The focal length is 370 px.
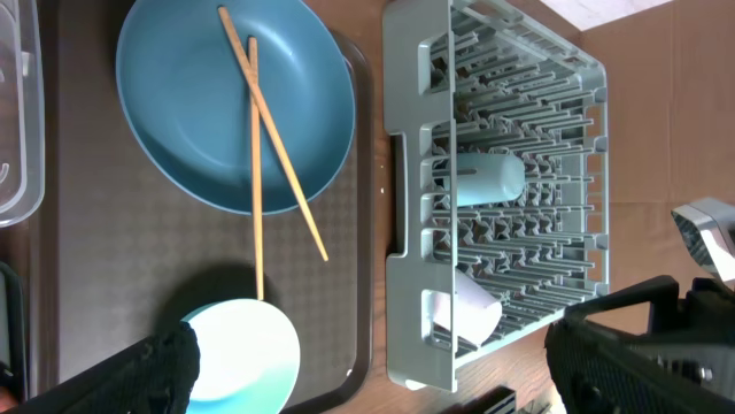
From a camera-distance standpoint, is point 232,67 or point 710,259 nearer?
point 710,259

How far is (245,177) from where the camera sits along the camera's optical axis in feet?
1.145

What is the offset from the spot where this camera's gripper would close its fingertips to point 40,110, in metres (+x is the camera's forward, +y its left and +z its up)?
(0.097, 0.171, 0.084)

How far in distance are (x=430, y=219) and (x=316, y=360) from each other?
200mm

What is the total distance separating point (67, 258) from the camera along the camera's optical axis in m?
0.266

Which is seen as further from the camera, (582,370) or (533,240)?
(533,240)

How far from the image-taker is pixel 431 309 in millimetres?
432

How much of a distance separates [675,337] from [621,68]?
80.1 centimetres

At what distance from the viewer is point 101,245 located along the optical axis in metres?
0.279

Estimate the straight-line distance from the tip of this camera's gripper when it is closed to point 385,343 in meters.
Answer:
0.403

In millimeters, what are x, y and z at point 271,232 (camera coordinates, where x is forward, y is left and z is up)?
(370, 98, -25)

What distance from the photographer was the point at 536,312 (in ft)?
2.187

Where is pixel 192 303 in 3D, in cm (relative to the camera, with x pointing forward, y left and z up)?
(32.2, 15.4, -8.2)

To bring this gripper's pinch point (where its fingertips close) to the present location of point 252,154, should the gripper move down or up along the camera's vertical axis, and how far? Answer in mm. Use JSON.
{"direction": "up", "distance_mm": 79}

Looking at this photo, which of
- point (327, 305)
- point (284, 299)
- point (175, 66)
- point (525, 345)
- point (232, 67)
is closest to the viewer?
point (175, 66)

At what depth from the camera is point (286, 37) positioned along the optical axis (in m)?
0.356

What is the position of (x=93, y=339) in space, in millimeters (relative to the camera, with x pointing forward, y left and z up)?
(276, 207, -99)

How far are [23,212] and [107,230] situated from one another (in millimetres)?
106

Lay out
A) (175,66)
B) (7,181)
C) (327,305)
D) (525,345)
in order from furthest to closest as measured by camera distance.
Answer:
(525,345) > (327,305) > (175,66) > (7,181)

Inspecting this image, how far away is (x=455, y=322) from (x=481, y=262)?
0.668 ft

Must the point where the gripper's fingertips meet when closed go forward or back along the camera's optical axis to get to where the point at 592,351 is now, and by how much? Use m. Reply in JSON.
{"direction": "back", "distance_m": 0.018}

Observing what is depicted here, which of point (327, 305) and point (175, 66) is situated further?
point (327, 305)

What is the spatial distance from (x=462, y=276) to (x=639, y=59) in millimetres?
691

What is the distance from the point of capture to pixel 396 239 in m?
0.479

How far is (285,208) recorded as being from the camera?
0.327 meters

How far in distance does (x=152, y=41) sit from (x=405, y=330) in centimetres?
38.4

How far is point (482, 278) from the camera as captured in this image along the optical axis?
582 millimetres
